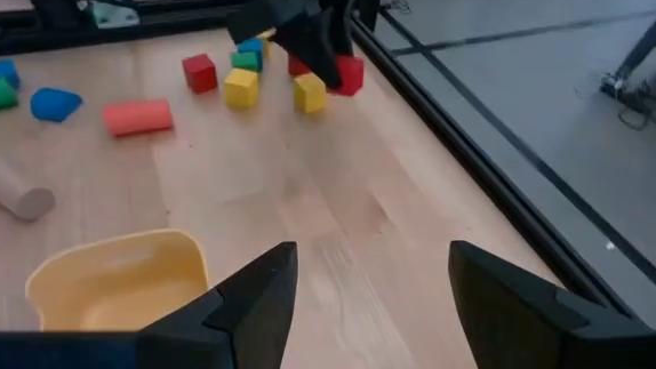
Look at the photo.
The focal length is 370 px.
The left-right offset of the yellow cube at column 240, row 82 with respect to the end effector is 12.1 centimetres left.
The gap from the gripper tips to the red block at column 200, row 70 is around 38.5 centimetres.
To land the fingertips on the small blue wooden cube at column 55, row 103, translate the gripper 30.5 centimetres left, 0.8 centimetres up and 29.1 centimetres forward.
